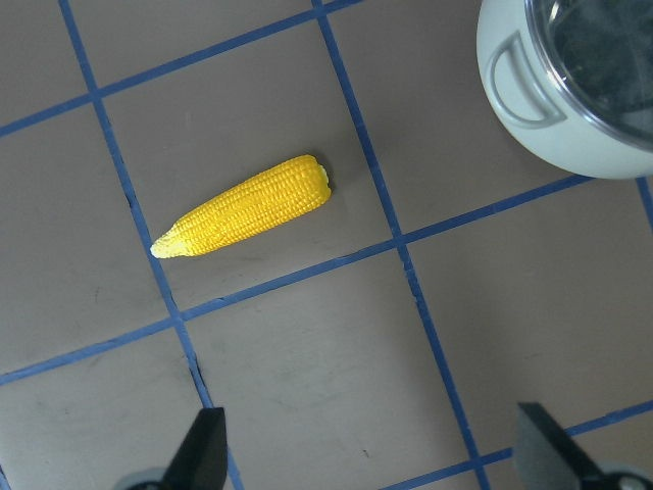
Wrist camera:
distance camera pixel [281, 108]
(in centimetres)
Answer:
46.7 centimetres.
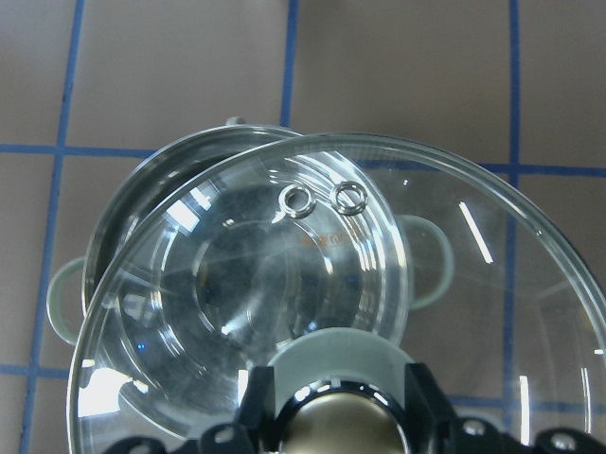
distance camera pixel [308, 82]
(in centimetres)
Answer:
47.0 centimetres.
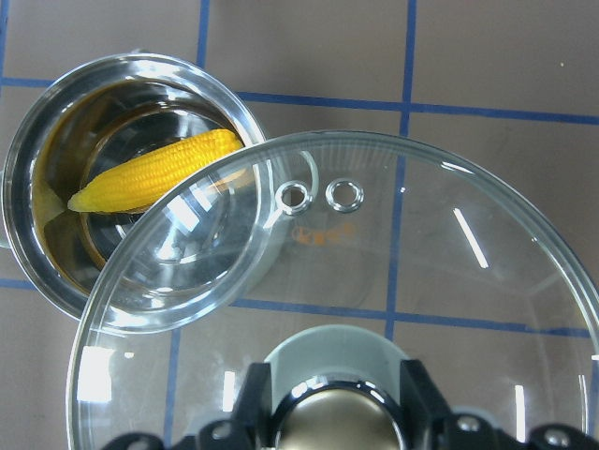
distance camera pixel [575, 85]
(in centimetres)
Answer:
48.7 centimetres.
